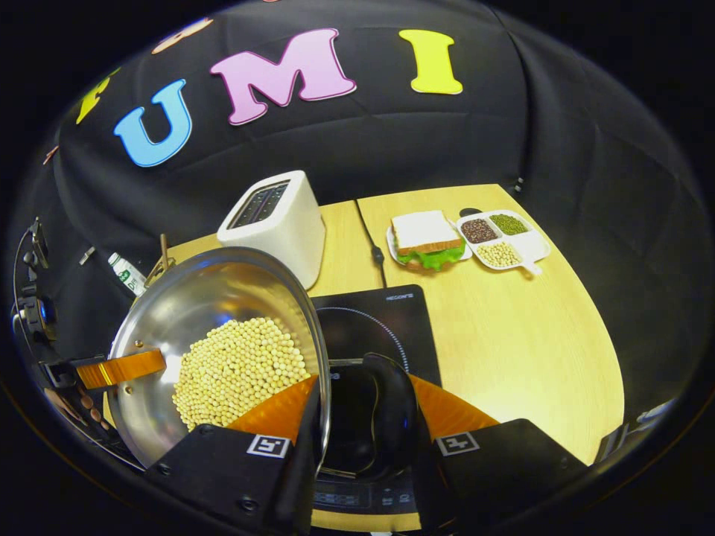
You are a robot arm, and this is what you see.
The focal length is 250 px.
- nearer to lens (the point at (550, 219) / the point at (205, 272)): point at (205, 272)
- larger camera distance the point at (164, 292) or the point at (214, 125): point at (214, 125)
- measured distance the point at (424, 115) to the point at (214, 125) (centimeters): 62
